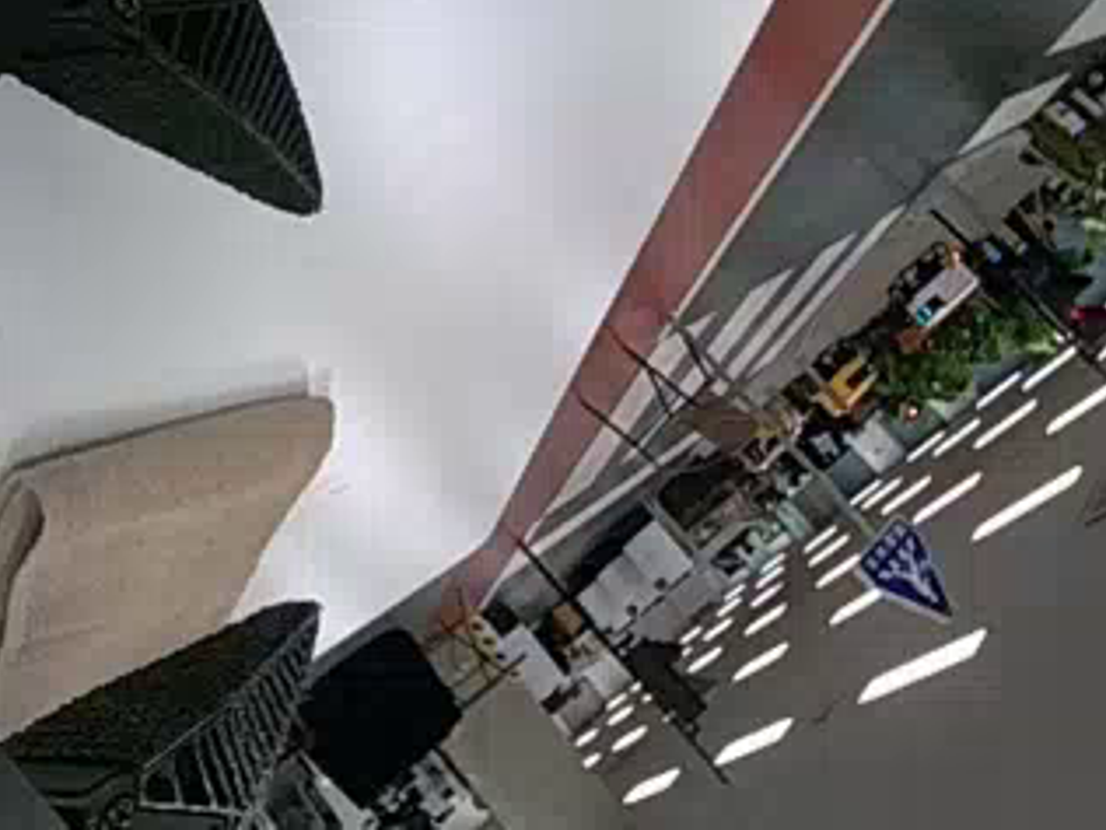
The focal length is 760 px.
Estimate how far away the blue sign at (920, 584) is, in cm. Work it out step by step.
Actual span ≈ 47.3 cm
Edge pixels: (875, 539), (951, 616)
Span in the image = √((951 − 875)² + (616 − 539)²) = 108 px
Distance = focal length × actual span / span in the image = 760 × 47.3 / 108 = 332.9 cm
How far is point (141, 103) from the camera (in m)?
0.14
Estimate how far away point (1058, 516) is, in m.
5.60
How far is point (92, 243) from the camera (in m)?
0.29
